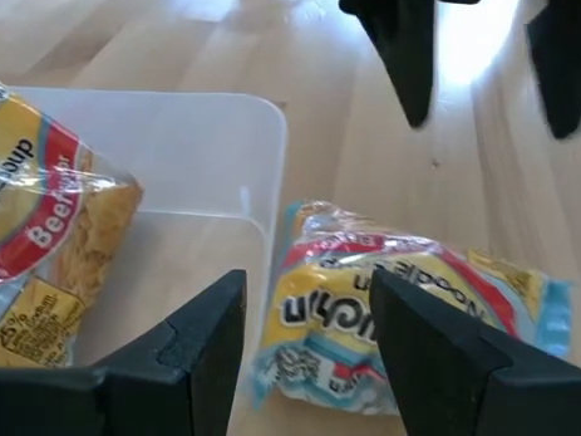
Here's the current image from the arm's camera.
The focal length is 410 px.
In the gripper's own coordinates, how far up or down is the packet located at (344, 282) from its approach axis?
down: 0.9 inches
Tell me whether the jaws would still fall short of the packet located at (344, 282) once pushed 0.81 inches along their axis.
yes
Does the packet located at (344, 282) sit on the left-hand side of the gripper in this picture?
no
